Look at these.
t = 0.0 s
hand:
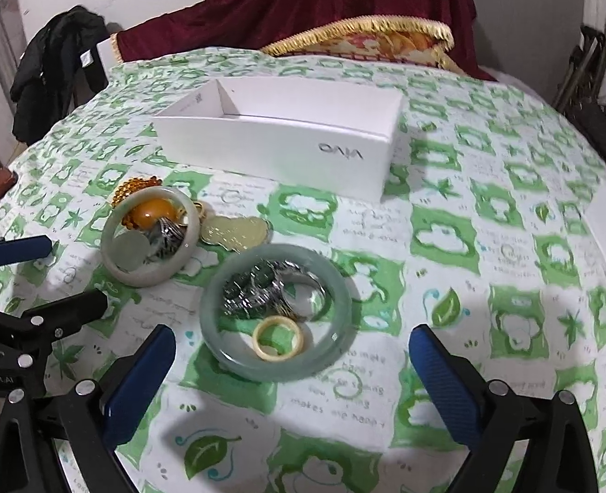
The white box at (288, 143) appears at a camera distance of 6.6in.
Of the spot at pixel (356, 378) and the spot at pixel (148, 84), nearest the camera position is the spot at pixel (356, 378).
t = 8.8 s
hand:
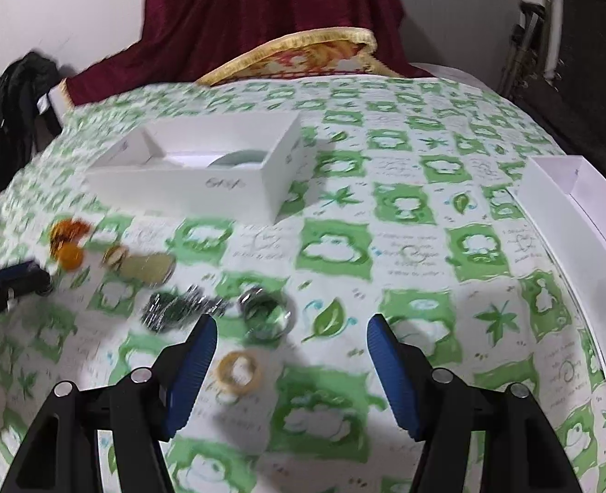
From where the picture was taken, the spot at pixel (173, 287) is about 6.3in away.
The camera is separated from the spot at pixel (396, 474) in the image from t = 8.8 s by 3.3in.
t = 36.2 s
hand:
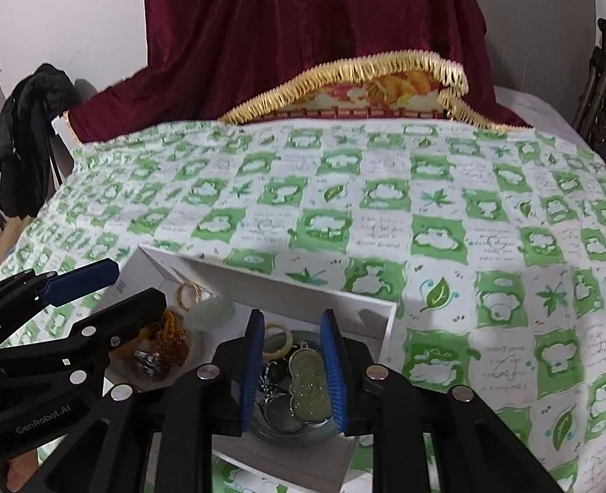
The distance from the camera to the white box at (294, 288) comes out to 5.8in.
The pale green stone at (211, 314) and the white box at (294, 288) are 3.0in apart.
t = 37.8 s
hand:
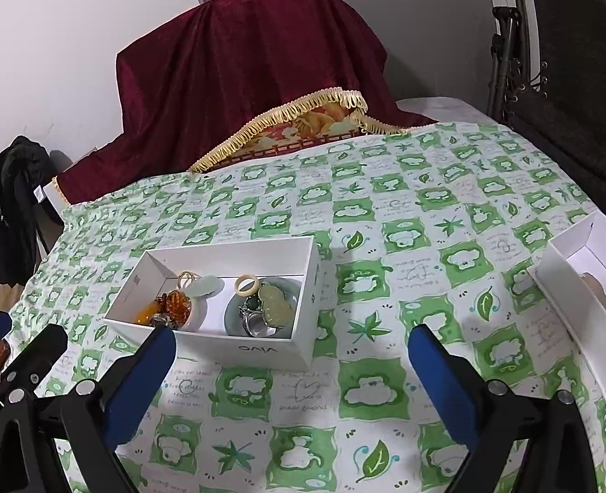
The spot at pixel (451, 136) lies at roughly 15.6in from the camera.
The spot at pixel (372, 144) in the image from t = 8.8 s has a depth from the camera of 9.9in.
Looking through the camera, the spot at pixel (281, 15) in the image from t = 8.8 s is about 14.1in away.
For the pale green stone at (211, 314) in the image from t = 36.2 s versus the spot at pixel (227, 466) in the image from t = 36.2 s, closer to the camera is the spot at pixel (227, 466) in the image from t = 36.2 s.
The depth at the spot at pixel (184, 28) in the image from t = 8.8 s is 14.4in.
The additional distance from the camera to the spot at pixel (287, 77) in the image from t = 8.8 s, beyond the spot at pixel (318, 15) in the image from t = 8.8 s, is 4.6in.
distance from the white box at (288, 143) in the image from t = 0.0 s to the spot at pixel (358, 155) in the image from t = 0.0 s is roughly 1.7in
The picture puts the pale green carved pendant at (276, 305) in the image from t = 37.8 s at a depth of 8.7in.
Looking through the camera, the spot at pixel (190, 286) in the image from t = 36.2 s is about 8.1in away.
